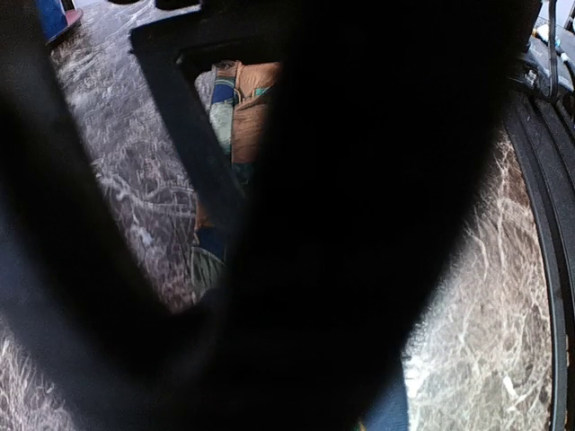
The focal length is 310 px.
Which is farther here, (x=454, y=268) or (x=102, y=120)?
(x=102, y=120)

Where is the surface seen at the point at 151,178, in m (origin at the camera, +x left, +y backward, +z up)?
(0.068, -0.153, 0.020)

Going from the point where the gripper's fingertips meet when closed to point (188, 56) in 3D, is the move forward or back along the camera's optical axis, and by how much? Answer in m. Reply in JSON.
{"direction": "back", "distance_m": 0.020}

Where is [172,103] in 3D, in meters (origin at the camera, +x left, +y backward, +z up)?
(0.028, -0.073, 0.029)

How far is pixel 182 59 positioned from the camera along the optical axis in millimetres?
72

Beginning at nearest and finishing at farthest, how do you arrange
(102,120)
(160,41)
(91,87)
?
(160,41)
(102,120)
(91,87)

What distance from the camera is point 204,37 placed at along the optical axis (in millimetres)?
67

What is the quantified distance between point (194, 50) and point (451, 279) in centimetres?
12.6

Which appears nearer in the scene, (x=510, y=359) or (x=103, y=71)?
(x=510, y=359)

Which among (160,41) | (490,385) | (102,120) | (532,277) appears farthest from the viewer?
(102,120)

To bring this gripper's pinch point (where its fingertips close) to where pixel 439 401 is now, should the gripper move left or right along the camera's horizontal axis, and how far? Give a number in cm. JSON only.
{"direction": "right", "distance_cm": 5.7}

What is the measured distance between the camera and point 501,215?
0.13 meters

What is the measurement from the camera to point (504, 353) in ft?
0.31

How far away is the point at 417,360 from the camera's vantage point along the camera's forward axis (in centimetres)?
9.9

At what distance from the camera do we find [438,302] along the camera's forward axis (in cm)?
11.0

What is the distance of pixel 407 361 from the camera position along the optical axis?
0.10 metres

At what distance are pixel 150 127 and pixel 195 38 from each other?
124mm

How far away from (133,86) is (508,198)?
262mm

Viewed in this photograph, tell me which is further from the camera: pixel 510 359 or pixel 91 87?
pixel 91 87

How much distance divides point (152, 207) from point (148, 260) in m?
0.03

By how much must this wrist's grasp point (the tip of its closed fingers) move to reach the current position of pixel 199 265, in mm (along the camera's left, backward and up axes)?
(35, -29, 34)

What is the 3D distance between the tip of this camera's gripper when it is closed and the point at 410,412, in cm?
4.8

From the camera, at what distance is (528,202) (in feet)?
0.43

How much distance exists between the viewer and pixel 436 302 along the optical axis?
0.363ft

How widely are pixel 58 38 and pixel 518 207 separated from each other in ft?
1.72

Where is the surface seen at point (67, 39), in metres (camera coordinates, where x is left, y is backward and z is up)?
(0.292, -0.306, 0.243)

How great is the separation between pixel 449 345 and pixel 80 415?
0.15 m
